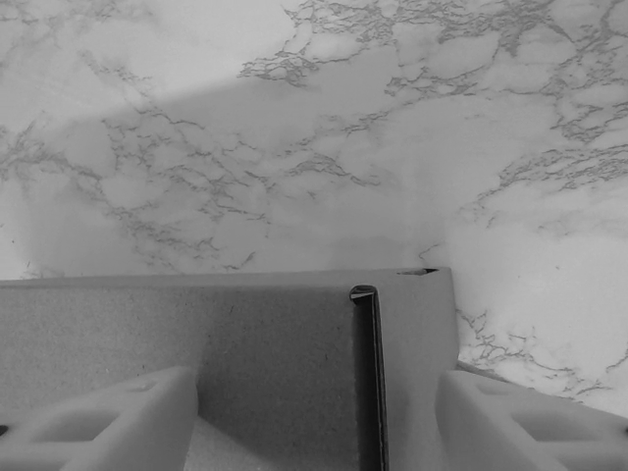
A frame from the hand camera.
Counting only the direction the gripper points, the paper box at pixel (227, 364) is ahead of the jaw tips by 0.6 centimeters.
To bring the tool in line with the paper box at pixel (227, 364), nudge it left.
